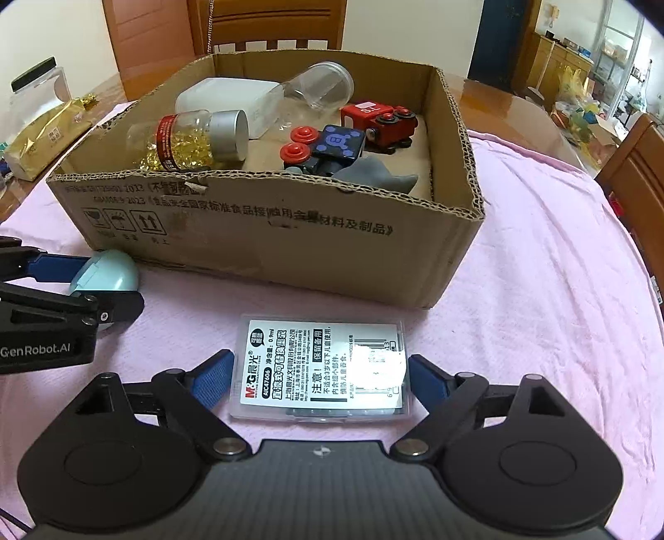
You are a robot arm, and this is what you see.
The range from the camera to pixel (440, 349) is 6.2 inches.
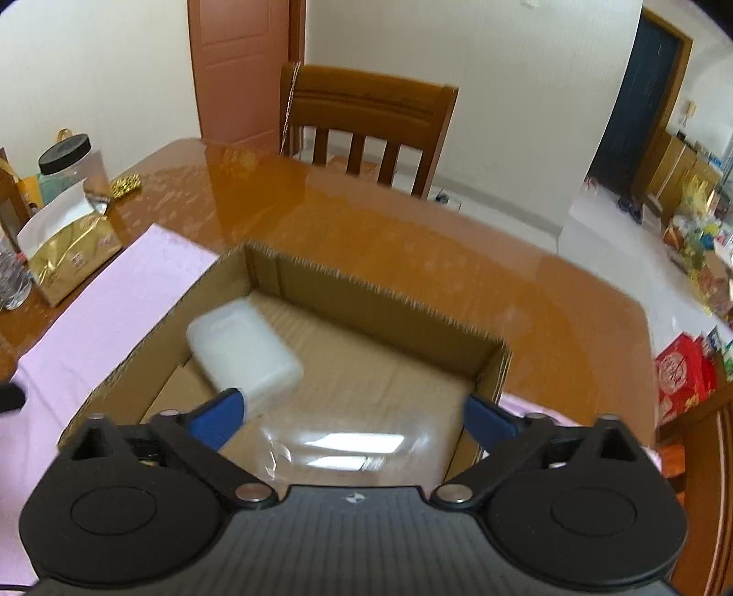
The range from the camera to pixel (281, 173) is 20.1 inches.
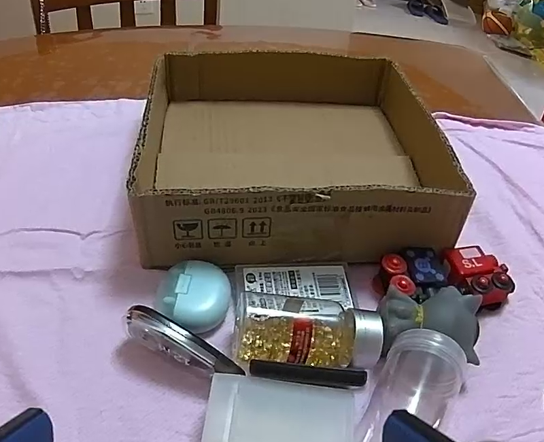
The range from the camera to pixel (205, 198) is 13.1 inches.
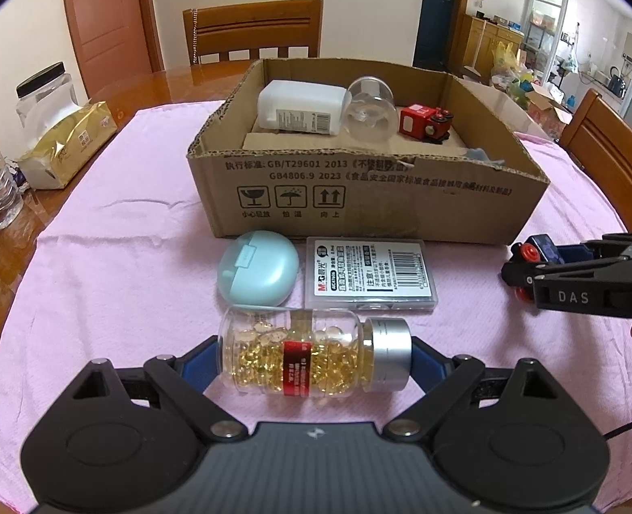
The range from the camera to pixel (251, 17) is 24.3 inches.
